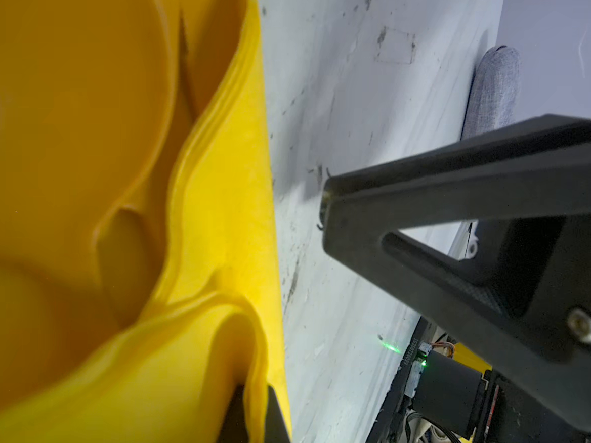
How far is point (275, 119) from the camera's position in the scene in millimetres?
94

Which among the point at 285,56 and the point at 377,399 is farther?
the point at 377,399

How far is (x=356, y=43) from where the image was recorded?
0.125m

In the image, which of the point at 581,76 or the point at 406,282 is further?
the point at 581,76

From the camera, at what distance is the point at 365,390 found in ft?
0.859

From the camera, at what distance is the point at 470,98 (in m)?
0.340

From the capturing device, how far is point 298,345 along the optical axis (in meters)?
0.144

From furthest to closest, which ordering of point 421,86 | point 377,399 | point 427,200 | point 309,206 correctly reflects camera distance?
point 377,399 > point 421,86 > point 309,206 > point 427,200

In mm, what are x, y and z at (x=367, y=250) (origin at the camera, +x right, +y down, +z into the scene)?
(19, 7, 97)

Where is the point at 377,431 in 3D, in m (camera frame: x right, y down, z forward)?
(0.072, 0.177, 0.325)

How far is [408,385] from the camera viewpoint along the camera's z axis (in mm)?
367

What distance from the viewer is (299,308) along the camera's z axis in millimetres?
137

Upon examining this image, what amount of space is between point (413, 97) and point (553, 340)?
139 millimetres

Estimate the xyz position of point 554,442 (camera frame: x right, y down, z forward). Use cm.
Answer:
(20.7, 16.7, 30.7)

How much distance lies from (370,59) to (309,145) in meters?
0.051

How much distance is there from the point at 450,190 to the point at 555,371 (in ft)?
0.160

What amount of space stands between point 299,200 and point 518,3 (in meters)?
0.463

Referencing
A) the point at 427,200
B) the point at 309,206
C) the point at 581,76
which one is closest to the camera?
the point at 427,200

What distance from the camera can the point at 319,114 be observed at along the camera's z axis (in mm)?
114

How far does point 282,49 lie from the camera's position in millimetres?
90

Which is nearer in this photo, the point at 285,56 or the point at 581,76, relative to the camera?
the point at 285,56

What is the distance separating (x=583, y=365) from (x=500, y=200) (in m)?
0.042

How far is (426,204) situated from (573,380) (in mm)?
52
